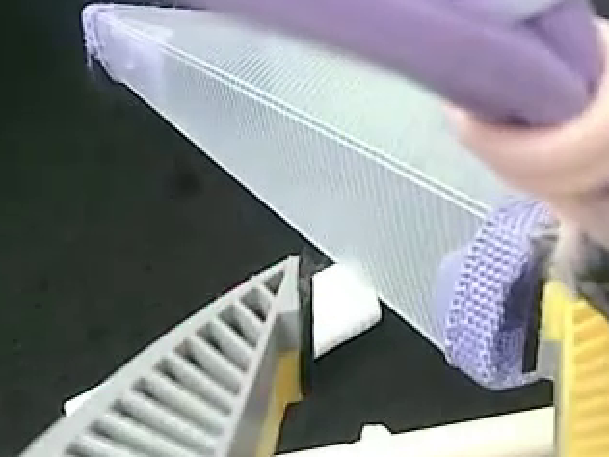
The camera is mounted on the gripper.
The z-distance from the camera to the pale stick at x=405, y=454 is 0.232 meters.
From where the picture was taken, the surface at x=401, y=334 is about 0.262 meters away.
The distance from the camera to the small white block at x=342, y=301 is 0.264 meters.
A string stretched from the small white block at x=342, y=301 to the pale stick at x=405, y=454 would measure 0.051 meters.
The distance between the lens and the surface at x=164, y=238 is 0.300 meters.
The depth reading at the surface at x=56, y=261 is 0.300 meters.
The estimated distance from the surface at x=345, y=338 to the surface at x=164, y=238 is 0.076 meters.
